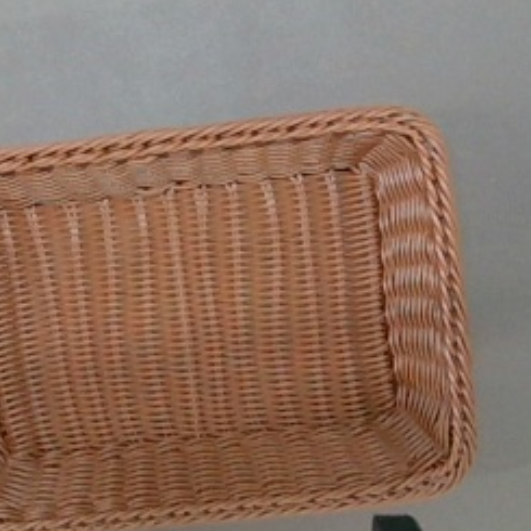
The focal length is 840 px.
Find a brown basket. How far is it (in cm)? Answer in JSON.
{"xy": [183, 326], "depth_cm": 57.1}
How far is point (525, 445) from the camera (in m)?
0.576
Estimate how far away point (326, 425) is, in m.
0.571
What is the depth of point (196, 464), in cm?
55.2
